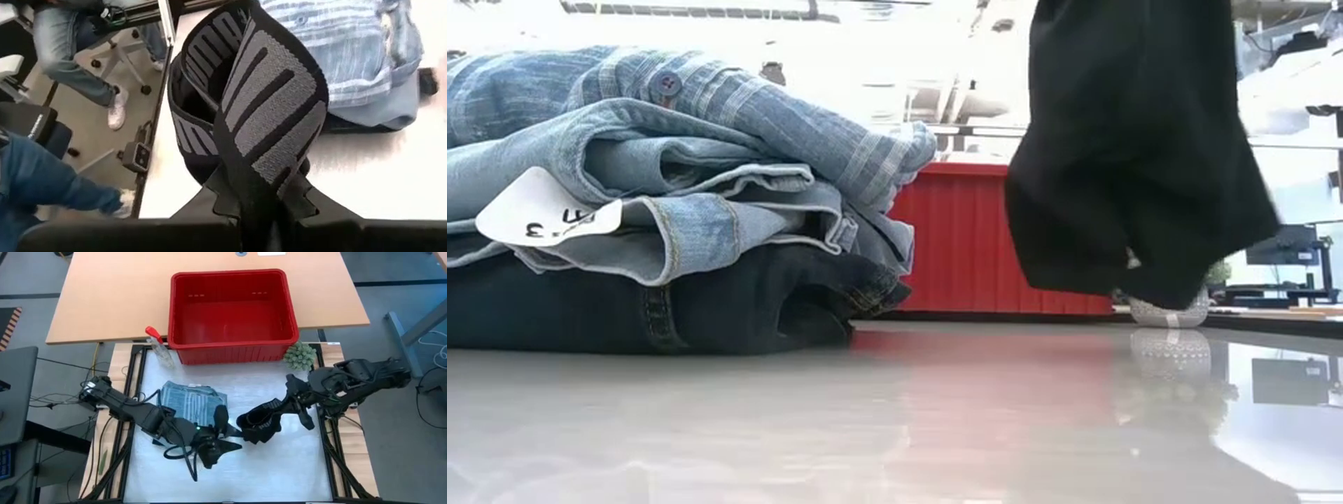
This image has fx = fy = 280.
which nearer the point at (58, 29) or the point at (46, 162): the point at (46, 162)
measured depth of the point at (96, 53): 214 centimetres
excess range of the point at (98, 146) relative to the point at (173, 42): 109 centimetres
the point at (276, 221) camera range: 7 centimetres
